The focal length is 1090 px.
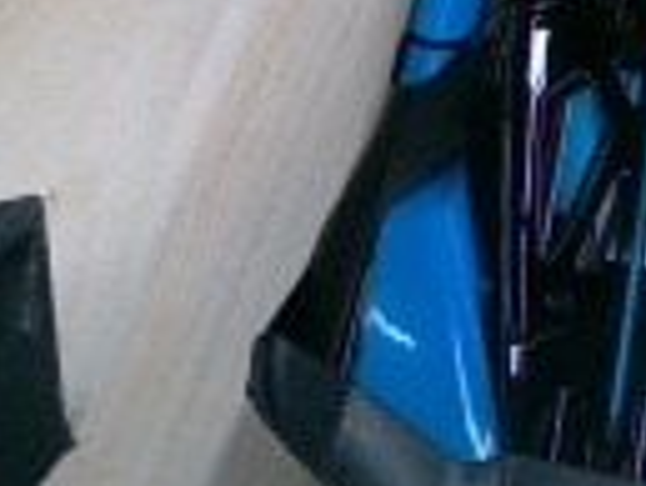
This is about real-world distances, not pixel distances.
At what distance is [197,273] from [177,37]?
4.0 cm

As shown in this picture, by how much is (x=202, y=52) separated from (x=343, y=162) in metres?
0.030

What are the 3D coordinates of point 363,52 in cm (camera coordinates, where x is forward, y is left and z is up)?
(16.1, -0.6, 2.9)

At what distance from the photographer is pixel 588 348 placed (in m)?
0.103

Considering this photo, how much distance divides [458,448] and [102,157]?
79 mm

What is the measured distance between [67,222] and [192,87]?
0.089 feet

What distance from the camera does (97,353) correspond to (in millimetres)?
143

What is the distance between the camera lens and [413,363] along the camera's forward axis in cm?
10.4

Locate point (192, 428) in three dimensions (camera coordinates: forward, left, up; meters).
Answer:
(0.137, 0.016, -0.023)

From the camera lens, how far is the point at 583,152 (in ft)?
0.367

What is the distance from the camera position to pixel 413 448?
0.100 metres

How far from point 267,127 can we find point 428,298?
0.057 m

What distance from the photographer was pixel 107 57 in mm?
166

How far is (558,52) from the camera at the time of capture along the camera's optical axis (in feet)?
0.385

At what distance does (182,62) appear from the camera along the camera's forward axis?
0.164 meters

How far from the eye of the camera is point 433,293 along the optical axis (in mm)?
108

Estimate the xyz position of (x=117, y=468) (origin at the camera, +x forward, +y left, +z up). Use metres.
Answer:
(0.136, 0.025, -0.027)
